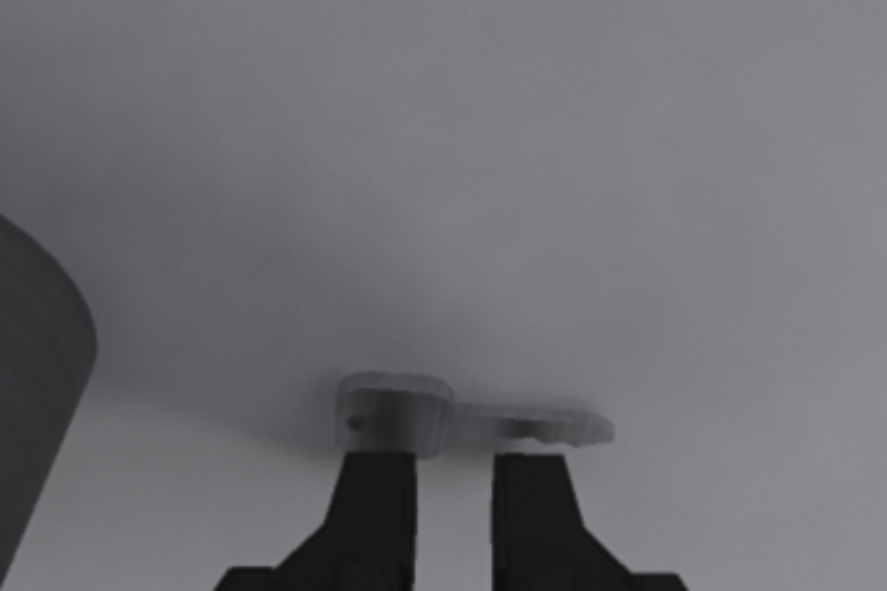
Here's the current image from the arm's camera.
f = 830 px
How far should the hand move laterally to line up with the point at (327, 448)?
That's 2.2cm left.

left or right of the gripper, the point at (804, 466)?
It's right for the point at (804, 466).

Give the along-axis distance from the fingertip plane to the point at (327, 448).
I'd say 0.6cm.

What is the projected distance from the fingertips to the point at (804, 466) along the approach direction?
0.6cm along the approach axis.

